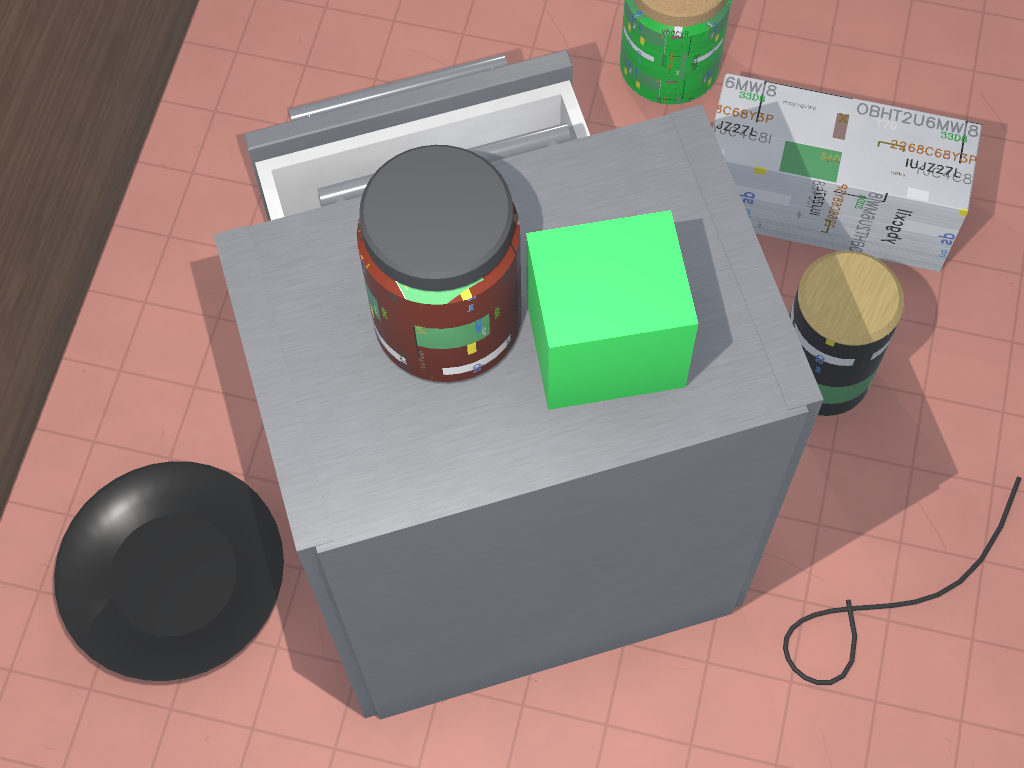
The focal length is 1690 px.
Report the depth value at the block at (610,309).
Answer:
Around 73.5 centimeters.
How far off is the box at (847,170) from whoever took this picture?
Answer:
Around 112.9 centimeters.
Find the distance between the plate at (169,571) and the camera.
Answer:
Around 110.9 centimeters.
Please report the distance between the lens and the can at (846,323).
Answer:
Around 104.5 centimeters.
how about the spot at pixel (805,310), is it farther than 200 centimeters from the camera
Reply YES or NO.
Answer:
NO.
